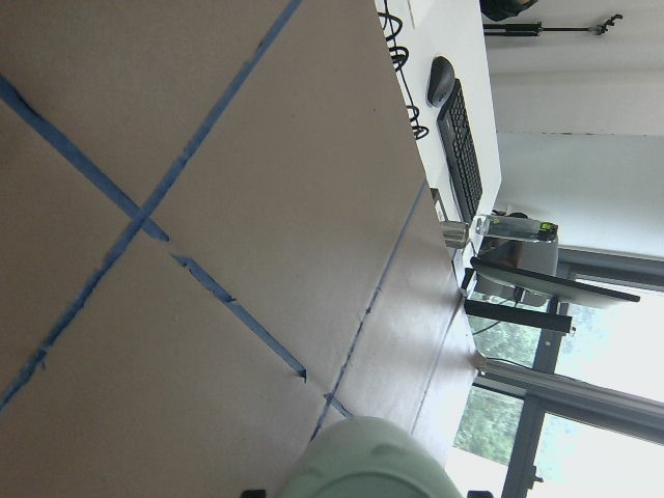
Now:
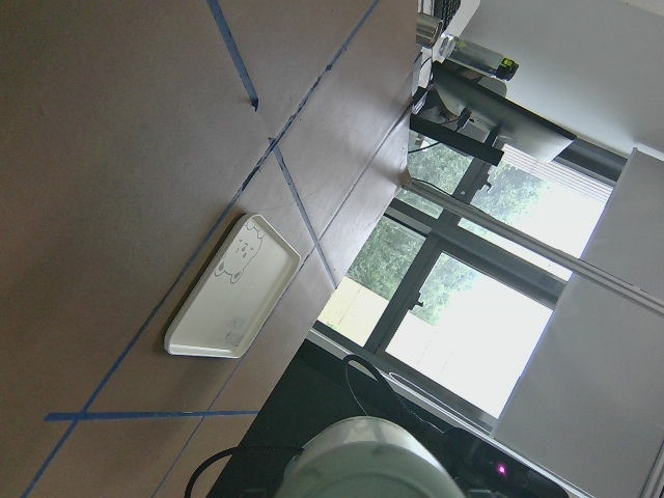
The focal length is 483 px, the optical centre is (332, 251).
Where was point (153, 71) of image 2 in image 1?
[202, 398]
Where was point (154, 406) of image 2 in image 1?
out of view
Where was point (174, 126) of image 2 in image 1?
[229, 432]
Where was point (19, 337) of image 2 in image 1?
out of view
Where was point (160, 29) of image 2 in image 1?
[203, 363]
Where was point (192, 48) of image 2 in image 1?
[235, 362]
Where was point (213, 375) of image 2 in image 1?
out of view
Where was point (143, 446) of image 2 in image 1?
out of view
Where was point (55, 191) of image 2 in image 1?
out of view
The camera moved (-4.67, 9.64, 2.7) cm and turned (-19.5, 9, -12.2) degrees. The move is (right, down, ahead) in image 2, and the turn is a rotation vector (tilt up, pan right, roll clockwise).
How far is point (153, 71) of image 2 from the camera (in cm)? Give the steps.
Same point in image 1: (202, 398)
Lens distortion: small
Corrected for the turn = (202, 398) rotated by (19.5, -9, 12.2) degrees = (111, 194)
Shift in y = 194 - 71 = 123 px
Pixels from centre = 194 - 251 = -57 px
Depth = (focal length * move down - pixels from centre * move ahead) / shift = (483 * 9.64 - (-57) * 2.7) / 123 = (4656.12 - (-153.9)) / 123 = 4810.02 / 123 = 39.1 cm
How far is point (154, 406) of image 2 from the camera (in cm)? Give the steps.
Same point in image 1: out of view, so can't triangulate
Estimated depth: about 69.8 cm
